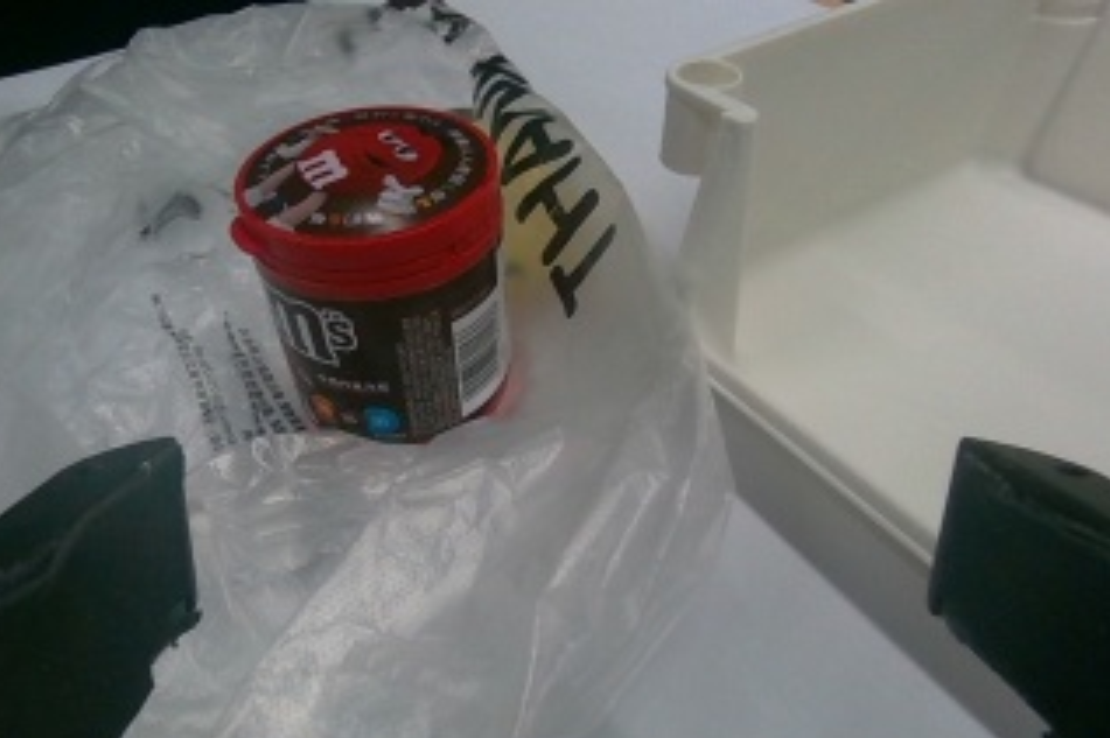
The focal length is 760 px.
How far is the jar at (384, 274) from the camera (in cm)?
18.1
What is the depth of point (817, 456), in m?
0.178
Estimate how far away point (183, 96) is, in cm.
29.7
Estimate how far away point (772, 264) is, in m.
0.262
